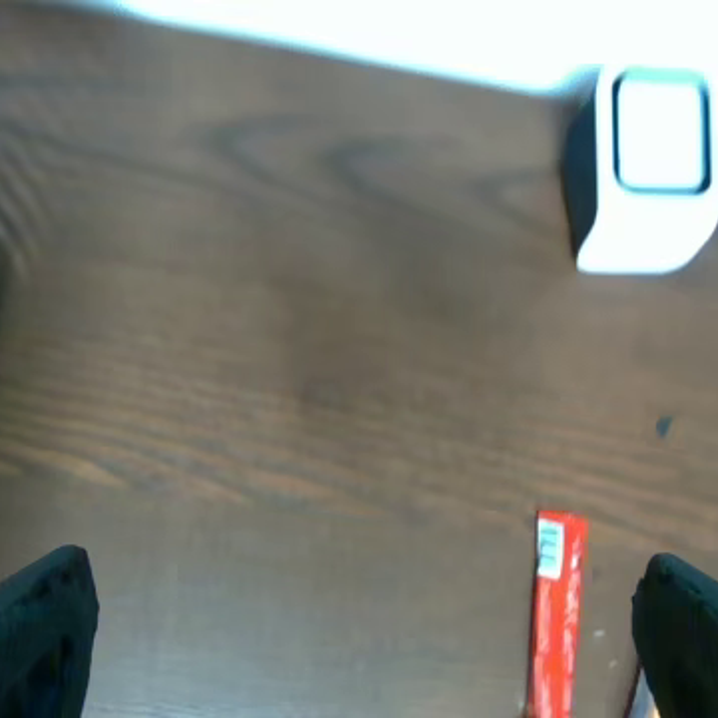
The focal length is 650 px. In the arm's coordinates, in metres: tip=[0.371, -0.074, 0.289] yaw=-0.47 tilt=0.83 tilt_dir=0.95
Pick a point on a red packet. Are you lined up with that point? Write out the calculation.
Red packet: at (561, 527)
Where the gripper would land if lowered straight down: (286, 601)
Gap right in the image ≈ 0.167 m
Gap up in the image ≈ 0.044 m
Image right, in the arm's axes = (cos(yaw), sin(yaw)) = (cos(-0.47), sin(-0.47)) = (0.892, -0.453)
Image up, in the arm's axes = (-sin(yaw), cos(yaw)) = (0.453, 0.892)
Move = gap right × image right + gap up × image up = 0.167 × (0.892, -0.453) + 0.044 × (0.453, 0.892) = (0.169, -0.036) m
Target = tip + move = (0.371, -0.074) + (0.169, -0.036) = (0.540, -0.110) m
Length of the move = √(0.169² + (-0.036)²) = 0.173 m
Lined up (within 0.02 m)? 0.173 ≥ 0.02, so no
